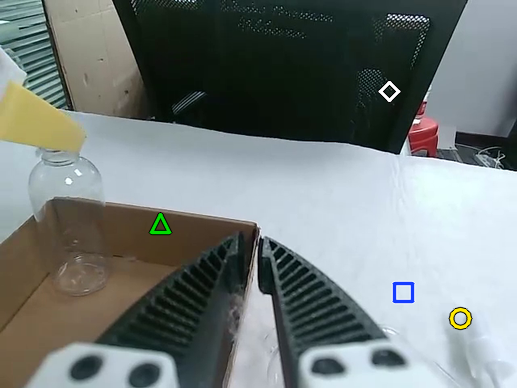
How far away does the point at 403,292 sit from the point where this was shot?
28.3 cm
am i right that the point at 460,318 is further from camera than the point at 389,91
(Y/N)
N
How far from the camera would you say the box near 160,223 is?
26.1 cm
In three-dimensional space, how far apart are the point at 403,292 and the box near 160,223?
19.1 cm
